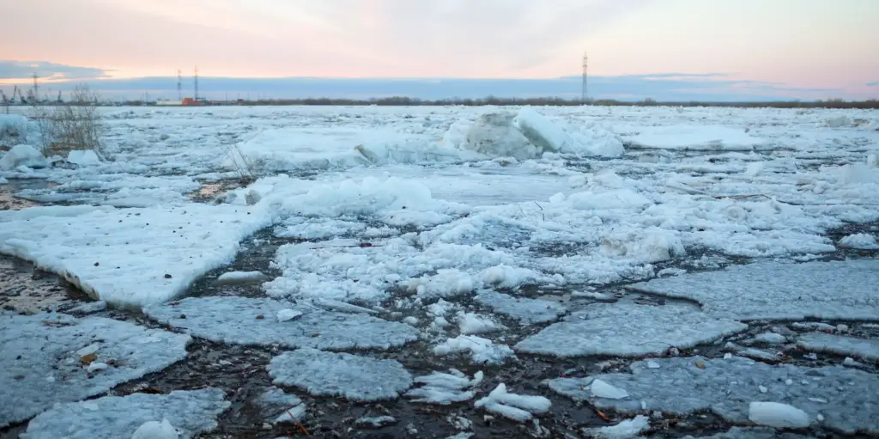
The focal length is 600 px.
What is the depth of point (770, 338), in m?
3.033
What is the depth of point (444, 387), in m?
2.518
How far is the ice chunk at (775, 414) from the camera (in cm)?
224.2
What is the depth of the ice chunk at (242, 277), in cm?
410.9
